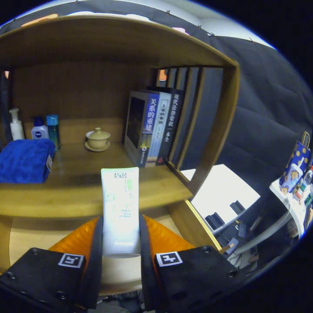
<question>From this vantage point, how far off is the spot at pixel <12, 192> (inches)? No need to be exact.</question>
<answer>8 in</answer>
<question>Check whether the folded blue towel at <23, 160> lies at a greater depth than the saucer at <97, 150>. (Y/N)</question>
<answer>N</answer>
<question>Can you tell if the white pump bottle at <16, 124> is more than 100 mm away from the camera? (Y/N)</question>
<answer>Y</answer>
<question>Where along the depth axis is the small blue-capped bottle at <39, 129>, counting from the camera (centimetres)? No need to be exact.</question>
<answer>33 cm</answer>
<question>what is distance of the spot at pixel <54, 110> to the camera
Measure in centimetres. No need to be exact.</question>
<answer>38 cm</answer>
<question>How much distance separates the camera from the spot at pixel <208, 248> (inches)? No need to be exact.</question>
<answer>3 in</answer>
